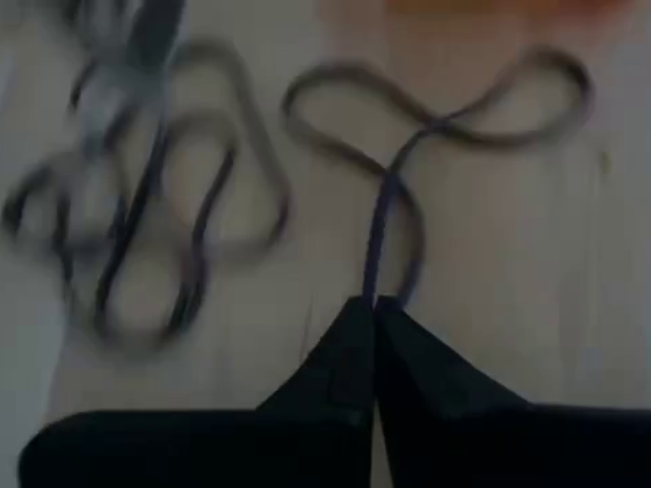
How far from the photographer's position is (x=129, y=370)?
0.368 ft

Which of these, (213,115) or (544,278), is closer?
(544,278)

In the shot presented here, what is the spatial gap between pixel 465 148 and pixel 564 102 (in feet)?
0.102

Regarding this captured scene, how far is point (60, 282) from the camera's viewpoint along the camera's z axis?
122mm

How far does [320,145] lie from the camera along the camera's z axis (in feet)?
0.414

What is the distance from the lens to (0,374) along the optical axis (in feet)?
0.379

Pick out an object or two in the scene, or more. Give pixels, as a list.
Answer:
- dark rubber bands [132, 233]

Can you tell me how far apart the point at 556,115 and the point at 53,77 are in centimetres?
15.8

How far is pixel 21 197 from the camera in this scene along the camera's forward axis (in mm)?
132

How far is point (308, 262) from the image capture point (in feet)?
0.381

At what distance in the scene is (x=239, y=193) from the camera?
12.4 cm

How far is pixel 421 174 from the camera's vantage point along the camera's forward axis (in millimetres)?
120

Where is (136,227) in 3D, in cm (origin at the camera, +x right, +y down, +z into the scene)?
(-5.4, -0.5, 12.4)

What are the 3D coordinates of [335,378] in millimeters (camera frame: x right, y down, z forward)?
(2, 20, 66)

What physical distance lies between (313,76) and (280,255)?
0.057 m

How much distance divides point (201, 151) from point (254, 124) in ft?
0.058

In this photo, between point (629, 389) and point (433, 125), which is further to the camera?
point (433, 125)
